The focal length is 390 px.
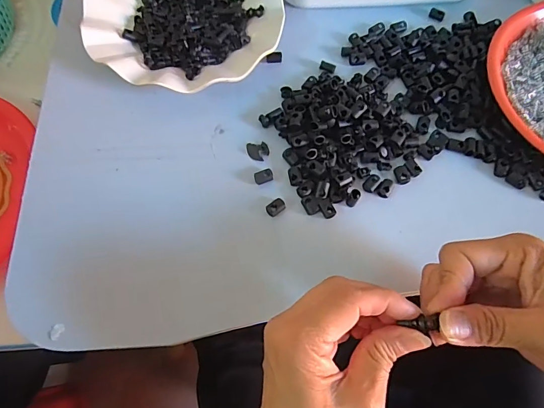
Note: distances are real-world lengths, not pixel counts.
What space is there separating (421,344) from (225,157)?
0.680 feet

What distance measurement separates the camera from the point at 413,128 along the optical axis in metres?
0.35

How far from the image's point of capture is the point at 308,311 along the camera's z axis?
0.711 ft

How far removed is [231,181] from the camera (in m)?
0.33

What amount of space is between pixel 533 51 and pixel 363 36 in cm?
15.4

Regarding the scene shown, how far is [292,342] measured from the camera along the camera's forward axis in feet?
0.67

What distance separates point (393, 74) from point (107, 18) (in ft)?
0.90

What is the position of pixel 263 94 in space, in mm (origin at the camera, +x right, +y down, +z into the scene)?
(-8, -101, 358)

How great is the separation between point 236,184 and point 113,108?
0.13 m

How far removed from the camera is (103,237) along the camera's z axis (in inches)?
11.80

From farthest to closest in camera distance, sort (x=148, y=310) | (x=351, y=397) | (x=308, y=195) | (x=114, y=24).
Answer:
(x=114, y=24) → (x=308, y=195) → (x=148, y=310) → (x=351, y=397)

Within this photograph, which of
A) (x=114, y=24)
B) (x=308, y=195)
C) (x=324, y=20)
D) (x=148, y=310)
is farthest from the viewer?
(x=324, y=20)

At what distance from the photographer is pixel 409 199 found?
0.33 m

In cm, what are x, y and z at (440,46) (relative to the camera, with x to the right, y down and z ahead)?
(16.1, -15.0, 37.3)

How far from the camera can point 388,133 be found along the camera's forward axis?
337 millimetres

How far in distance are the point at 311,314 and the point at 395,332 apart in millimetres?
52

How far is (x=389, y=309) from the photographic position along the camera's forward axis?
21.7cm

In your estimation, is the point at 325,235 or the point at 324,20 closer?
the point at 325,235

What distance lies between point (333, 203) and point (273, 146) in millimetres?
73

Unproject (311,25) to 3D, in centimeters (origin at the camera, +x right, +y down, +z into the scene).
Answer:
(4.0, -18.2, 39.7)

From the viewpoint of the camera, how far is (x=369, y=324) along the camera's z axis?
0.24m

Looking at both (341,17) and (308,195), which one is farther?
(341,17)
